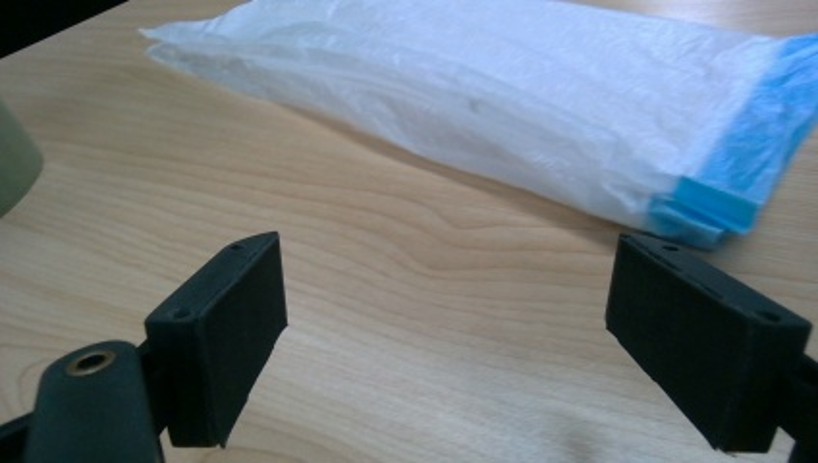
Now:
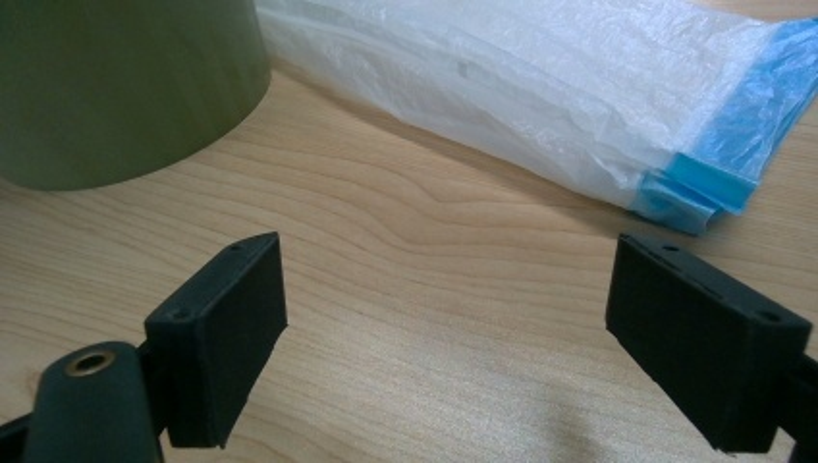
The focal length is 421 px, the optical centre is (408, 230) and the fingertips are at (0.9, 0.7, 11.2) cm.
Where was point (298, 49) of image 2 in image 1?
[317, 94]
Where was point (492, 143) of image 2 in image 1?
[507, 174]
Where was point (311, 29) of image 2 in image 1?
[330, 76]
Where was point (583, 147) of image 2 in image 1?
[592, 175]
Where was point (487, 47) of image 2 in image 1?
[495, 83]
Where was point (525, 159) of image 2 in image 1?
[539, 186]
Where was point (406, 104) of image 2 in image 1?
[424, 141]
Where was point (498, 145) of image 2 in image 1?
[512, 175]
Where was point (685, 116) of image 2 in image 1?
[694, 136]
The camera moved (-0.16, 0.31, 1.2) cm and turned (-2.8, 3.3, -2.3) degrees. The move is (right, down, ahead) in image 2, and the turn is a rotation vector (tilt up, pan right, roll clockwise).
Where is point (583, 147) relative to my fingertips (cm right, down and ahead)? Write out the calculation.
In image 1: (592, 175)
Lens distortion: small, but the shift is too small to rely on once the turn is undone
Estimated depth ≈ 15.9 cm
Right of the camera = (x - centre x) × depth / focal length = (583 - 408) × 15.9 / 421 = 6.6 cm
Down from the camera = (y - centre y) × depth / focal length = (147 - 230) × 15.9 / 421 = -3.1 cm
From the fingertips = (right, down, depth) - fingertips = (6.6, -3.1, 15.9) - (0.9, 0.7, 11.2) = (5.7, -3.8, 4.7) cm
Is that point where the fingertips would close? no
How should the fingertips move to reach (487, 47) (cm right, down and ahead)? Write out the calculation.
In image 1: (495, 83)
Lens distortion: small, but the shift is too small to rely on once the turn is undone
Estimated depth ≈ 20.2 cm
Right of the camera = (x - centre x) × depth / focal length = (487 - 408) × 20.2 / 421 = 3.8 cm
Down from the camera = (y - centre y) × depth / focal length = (47 - 230) × 20.2 / 421 = -8.8 cm
From the fingertips = (right, down, depth) - fingertips = (3.8, -8.8, 20.2) - (0.9, 0.7, 11.2) = (2.9, -9.5, 9.0) cm
Is that point where the fingertips would close? no
